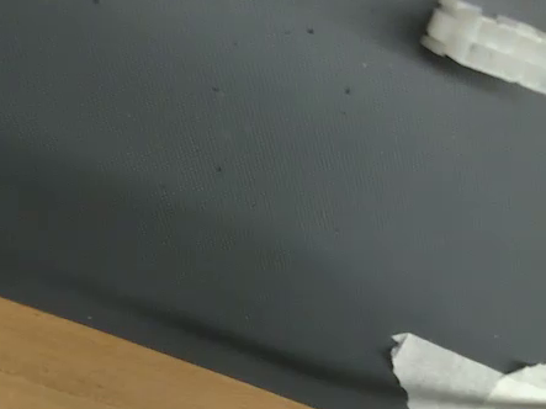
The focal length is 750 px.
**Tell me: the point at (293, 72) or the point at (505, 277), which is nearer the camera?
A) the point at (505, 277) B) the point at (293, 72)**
B) the point at (293, 72)

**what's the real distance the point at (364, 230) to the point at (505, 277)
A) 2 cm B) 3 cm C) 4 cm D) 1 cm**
C) 4 cm

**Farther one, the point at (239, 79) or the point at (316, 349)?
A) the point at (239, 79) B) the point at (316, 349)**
B) the point at (316, 349)

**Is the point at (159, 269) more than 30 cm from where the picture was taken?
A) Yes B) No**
B) No

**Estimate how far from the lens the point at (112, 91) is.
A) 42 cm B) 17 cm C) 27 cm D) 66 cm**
B) 17 cm

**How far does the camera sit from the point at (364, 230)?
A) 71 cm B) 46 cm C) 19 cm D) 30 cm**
C) 19 cm

